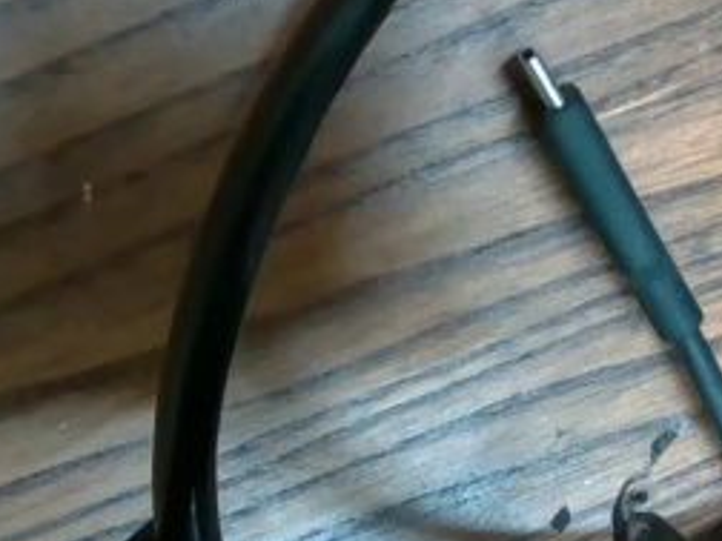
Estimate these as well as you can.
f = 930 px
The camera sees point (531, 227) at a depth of 12 centimeters.
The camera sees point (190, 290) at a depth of 11 centimeters.
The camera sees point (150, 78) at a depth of 11 centimeters.
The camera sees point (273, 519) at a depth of 12 centimeters.
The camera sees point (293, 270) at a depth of 12 centimeters.
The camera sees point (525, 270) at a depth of 12 centimeters.
